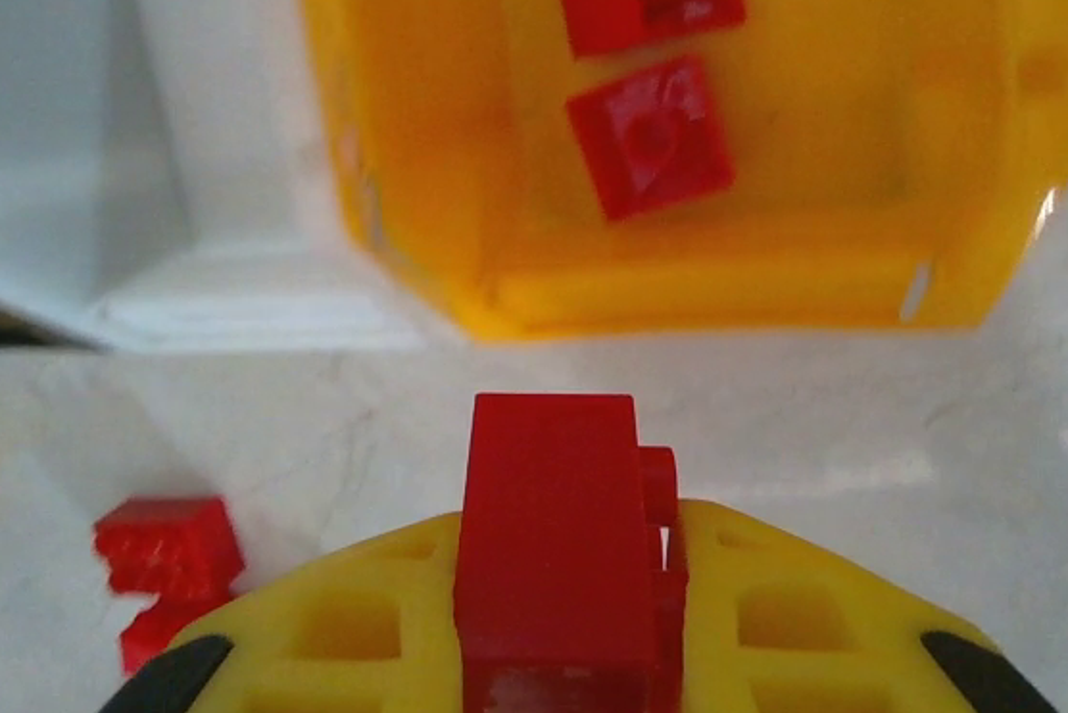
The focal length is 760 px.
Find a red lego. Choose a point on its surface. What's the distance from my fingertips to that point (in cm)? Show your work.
Where the fingertips would meet: pixel (569, 550), depth ≈ 9.3 cm
Red lego: pixel (548, 504), depth ≈ 7.8 cm
Ahead = object depth - fingertip depth = 7.8 - 9.3 = -1.5 cm
Right of the fingertips ≈ -0.2 cm
Down from the fingertips ≈ -1.0 cm
Straight-line distance = sqrt(ahead^2 + right^2 + down^2) = sqrt((-1.5)^2 + (-0.2)^2 + (-1.0)^2) = 1.8 cm
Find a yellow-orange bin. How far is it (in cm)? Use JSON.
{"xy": [396, 91], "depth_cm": 14.8}
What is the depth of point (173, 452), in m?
0.29
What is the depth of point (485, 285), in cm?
17.5
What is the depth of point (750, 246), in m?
0.17
